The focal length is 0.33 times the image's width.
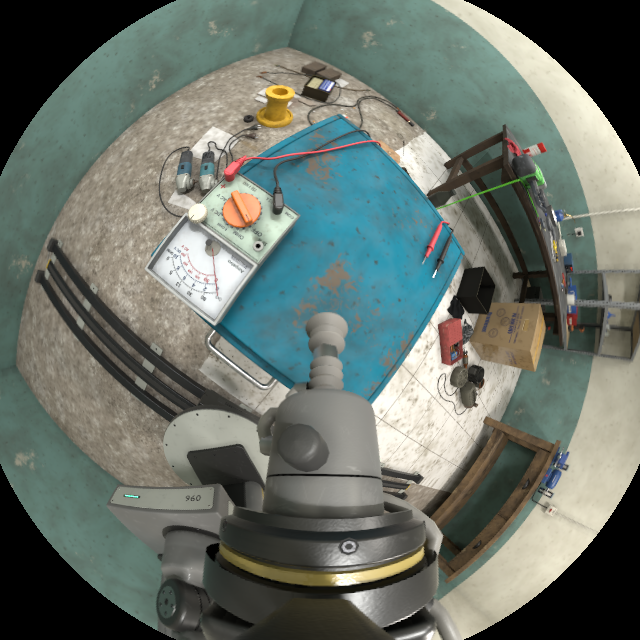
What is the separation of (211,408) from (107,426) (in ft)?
2.69

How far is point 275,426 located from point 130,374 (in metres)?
1.04

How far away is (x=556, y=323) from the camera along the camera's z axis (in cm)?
87.6

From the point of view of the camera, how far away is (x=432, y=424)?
1.20 m

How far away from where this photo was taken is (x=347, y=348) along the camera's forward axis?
10.62 inches

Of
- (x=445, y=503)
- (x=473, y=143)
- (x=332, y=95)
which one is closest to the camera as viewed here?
(x=332, y=95)

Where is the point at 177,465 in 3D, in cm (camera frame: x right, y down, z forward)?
(-51.9, 53.0, 51.6)

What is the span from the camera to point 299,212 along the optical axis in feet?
0.79

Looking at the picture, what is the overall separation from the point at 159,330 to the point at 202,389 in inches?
12.06

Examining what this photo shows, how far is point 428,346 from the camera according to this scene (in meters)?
1.11

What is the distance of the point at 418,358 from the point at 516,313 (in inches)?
31.59

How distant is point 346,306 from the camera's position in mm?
266

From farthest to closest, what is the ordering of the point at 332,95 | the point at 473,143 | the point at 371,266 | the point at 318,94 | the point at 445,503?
the point at 445,503
the point at 473,143
the point at 332,95
the point at 318,94
the point at 371,266

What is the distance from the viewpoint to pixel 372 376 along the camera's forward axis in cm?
28.5

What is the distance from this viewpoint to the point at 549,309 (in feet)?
4.84

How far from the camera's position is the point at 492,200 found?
3.540 feet

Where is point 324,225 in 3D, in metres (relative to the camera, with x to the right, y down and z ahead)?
(0.006, -0.120, 0.250)

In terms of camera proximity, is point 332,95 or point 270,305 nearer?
point 270,305

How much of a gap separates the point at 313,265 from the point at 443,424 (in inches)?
62.62

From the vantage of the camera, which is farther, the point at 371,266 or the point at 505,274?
the point at 505,274

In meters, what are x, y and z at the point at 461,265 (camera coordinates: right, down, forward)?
(0.965, -0.372, 1.186)

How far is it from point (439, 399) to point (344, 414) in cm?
147.0

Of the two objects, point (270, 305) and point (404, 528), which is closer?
point (404, 528)
